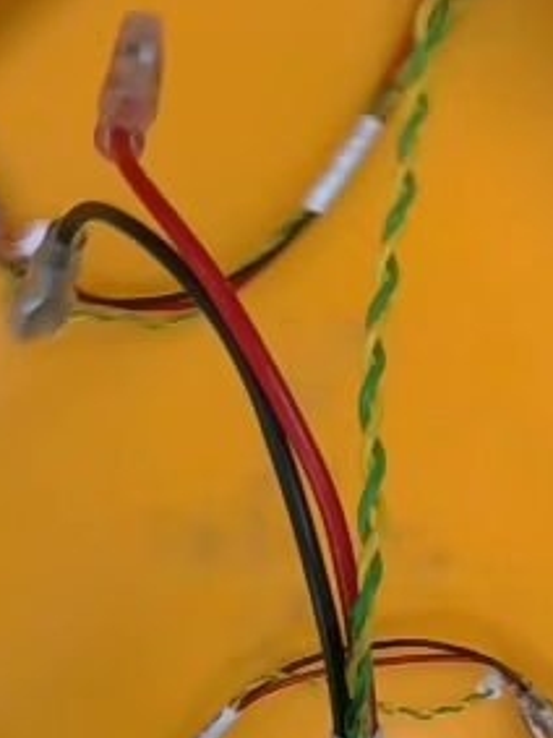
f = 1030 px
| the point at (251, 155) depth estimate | 23 cm |
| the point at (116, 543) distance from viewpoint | 26 cm |
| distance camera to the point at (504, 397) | 25 cm |
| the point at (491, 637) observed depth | 26 cm |
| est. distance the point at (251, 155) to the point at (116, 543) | 10 cm |
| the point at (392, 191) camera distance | 24 cm |
